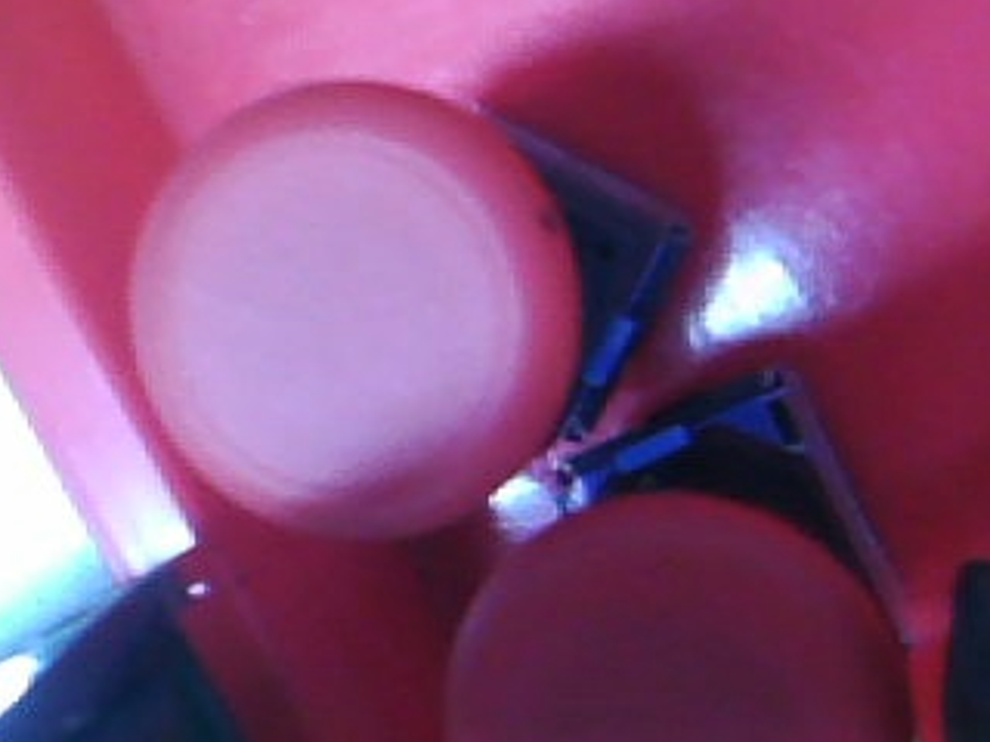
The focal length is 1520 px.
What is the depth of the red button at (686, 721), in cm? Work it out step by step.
Actual span ≈ 3.7 cm
Edges: (450, 721), (911, 721)
Span in the image = 911 − 450 = 461 px
Depth = focal length × actual span ÷ span in the image = 1520 × 3.7 ÷ 461 = 12.2 cm
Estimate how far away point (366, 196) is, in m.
0.122
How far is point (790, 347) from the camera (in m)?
0.193
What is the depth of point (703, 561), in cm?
12.1
